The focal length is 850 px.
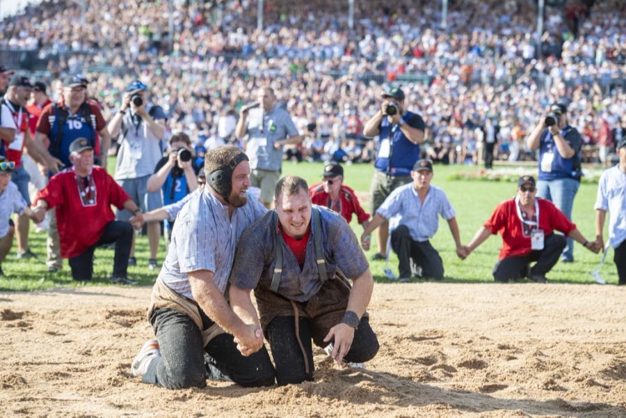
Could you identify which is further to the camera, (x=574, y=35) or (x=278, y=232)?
(x=574, y=35)

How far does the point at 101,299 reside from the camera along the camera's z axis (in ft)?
30.0

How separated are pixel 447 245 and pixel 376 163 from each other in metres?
2.66

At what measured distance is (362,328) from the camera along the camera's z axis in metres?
6.21

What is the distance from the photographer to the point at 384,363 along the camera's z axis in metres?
6.71

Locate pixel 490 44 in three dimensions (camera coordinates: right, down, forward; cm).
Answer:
(826, -767, 3984)

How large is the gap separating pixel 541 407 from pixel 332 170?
5.69 metres

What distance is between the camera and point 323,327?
630cm

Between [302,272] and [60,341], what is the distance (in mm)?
2548

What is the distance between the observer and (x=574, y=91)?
116 feet

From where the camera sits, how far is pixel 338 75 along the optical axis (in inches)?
1532

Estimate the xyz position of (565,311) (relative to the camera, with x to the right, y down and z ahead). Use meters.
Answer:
(2.63, 1.07, 8.91)

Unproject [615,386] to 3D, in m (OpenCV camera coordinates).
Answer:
(2.18, 1.28, 6.15)

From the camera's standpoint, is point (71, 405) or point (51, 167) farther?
point (51, 167)

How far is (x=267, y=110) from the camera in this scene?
1326 cm

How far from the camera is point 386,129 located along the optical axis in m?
12.5

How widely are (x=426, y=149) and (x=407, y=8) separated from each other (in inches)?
592

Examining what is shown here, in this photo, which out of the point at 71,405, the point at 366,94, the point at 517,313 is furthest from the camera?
the point at 366,94

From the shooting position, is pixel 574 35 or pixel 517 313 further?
pixel 574 35

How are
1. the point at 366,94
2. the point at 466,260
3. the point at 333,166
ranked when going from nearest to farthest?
the point at 333,166
the point at 466,260
the point at 366,94

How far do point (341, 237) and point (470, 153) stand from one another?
28.3 meters

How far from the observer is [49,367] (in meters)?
6.50

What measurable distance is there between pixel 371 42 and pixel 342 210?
3068 cm
